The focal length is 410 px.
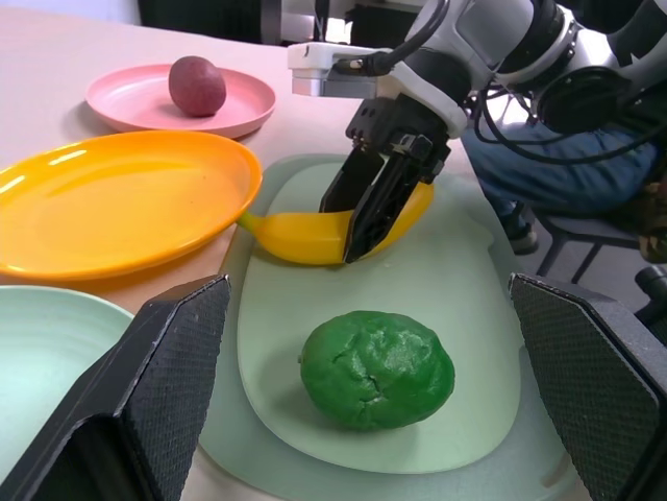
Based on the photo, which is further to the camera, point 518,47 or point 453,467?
point 518,47

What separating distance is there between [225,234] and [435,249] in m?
0.15

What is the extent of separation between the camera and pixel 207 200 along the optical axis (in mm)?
316

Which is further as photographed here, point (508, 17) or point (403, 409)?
point (508, 17)

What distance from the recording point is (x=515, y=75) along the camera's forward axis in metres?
0.30

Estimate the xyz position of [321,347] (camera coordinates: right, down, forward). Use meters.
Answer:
(-0.006, 0.040, 0.174)

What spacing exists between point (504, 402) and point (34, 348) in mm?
237

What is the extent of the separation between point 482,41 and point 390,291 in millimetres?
168

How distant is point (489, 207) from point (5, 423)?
36.3cm

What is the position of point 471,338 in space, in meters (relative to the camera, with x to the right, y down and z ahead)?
(0.080, 0.050, 0.238)

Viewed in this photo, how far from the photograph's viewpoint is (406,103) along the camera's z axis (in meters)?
0.24

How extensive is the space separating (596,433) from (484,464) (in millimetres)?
132

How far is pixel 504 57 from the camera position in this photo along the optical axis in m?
0.26

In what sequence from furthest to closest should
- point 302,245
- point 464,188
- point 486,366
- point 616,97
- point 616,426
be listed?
point 464,188, point 616,97, point 302,245, point 486,366, point 616,426

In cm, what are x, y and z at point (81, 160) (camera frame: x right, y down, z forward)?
(-21.1, -7.8, 33.5)

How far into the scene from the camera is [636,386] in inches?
2.39

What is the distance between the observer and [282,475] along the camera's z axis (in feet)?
0.56

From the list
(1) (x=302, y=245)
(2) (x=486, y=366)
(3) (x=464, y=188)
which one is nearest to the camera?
(2) (x=486, y=366)

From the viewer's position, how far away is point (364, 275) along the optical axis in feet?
0.88

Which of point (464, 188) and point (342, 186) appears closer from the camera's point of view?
point (342, 186)

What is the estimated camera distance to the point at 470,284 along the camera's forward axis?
0.906ft

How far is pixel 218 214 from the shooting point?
0.988 ft
